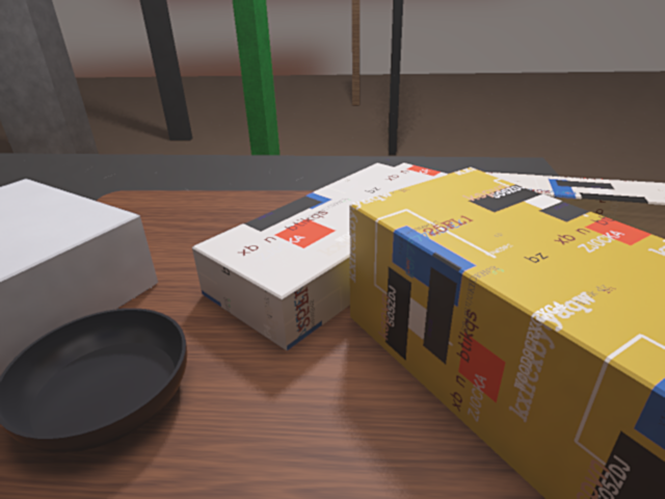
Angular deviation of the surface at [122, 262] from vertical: 0 deg
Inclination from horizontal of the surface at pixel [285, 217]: 0 deg
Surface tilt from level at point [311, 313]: 90 deg
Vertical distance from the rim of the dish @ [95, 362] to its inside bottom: 14 mm
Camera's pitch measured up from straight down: 59 deg
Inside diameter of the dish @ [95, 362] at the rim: 63 mm
